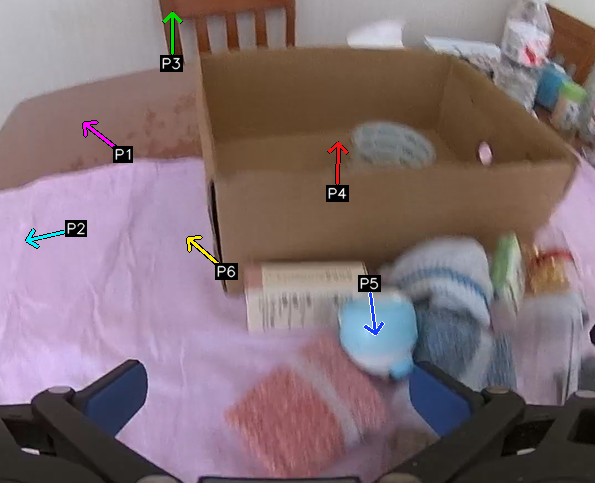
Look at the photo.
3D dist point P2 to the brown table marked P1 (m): 0.242
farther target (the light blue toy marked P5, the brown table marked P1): brown table
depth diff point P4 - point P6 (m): 0.113
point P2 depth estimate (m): 0.324
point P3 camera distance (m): 0.946
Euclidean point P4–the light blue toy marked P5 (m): 0.280
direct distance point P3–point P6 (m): 0.893
